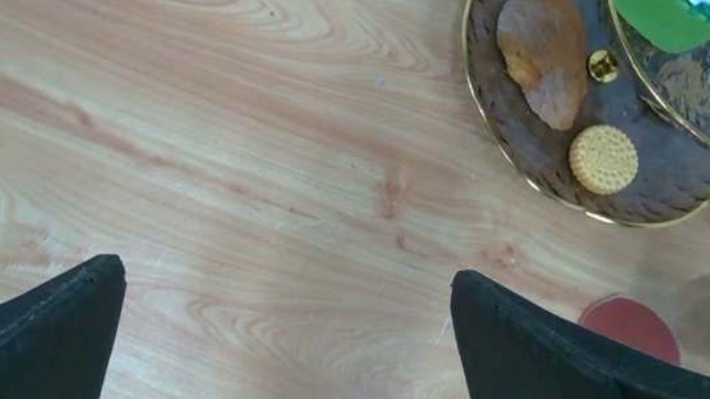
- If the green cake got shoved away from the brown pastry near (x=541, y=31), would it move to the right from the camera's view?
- Yes
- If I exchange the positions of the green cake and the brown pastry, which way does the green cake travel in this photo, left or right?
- Left
